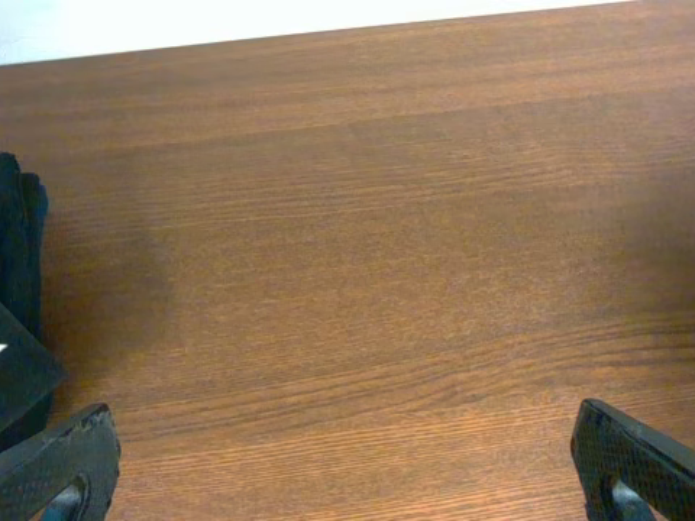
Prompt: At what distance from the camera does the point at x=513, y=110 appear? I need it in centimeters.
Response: The camera is 45.7 centimeters from the point at x=513, y=110.

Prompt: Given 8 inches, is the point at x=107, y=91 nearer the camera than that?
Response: No

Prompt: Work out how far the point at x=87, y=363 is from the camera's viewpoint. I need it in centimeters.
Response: The point at x=87, y=363 sits about 33.7 centimeters away.

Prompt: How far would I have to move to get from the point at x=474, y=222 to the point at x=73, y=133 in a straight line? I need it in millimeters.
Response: Around 387 millimeters.

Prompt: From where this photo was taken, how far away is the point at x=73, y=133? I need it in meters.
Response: Approximately 0.453 meters.

